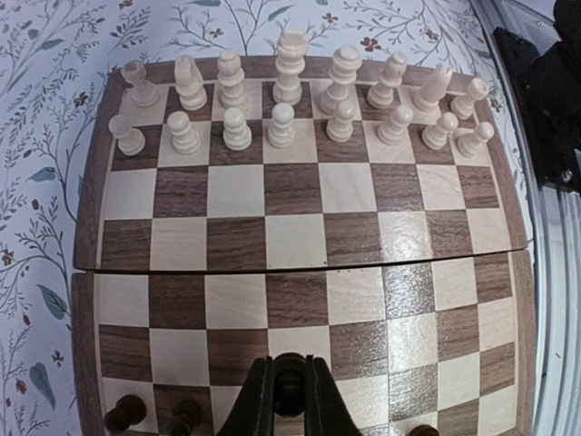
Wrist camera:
I need to know which of pixel (30, 124) and pixel (210, 239) is farther from the camera. Answer in a sentence.
Answer: Given pixel (30, 124) and pixel (210, 239), the farther one from the lens is pixel (30, 124).
Identify the one closer to the camera: pixel (231, 288) or pixel (18, 173). Answer in a sentence.
Answer: Between pixel (231, 288) and pixel (18, 173), the one more in the foreground is pixel (231, 288).
How far does pixel (441, 100) lie from the point of view of this shot? Give it in centimeters. A rough figure will do. Answer in a sentence.
Answer: In camera coordinates, pixel (441, 100) has a depth of 19 cm.
Work out how far pixel (438, 378) is from the camera's viewpoint. Give it in centimeters. A rough figure will do. Answer in a sentence.
Answer: The distance between the lens and pixel (438, 378) is 14 cm.
At what distance from the camera does pixel (507, 14) appear? Give it in centimeters. A rough figure will do. Answer in a sentence.
Answer: Pixel (507, 14) sits 28 cm from the camera.
how far between pixel (231, 288) and pixel (18, 173)
Give it in centimeters. A rough figure will do. Answer in a sentence.
Answer: The actual distance between pixel (231, 288) and pixel (18, 173) is close to 20 cm.
